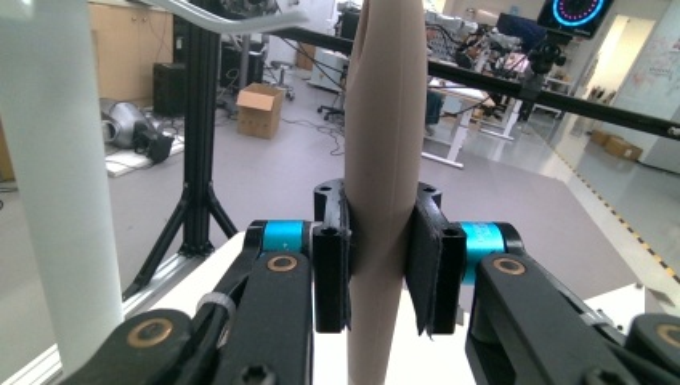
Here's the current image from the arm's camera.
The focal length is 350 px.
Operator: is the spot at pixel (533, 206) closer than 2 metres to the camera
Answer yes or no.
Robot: no
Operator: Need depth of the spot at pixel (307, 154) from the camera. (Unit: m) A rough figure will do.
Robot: 2.9 metres
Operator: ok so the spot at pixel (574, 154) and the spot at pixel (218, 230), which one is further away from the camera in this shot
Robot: the spot at pixel (574, 154)
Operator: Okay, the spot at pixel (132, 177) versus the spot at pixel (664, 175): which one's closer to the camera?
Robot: the spot at pixel (132, 177)
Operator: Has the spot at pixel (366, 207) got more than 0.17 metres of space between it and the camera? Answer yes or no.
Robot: no
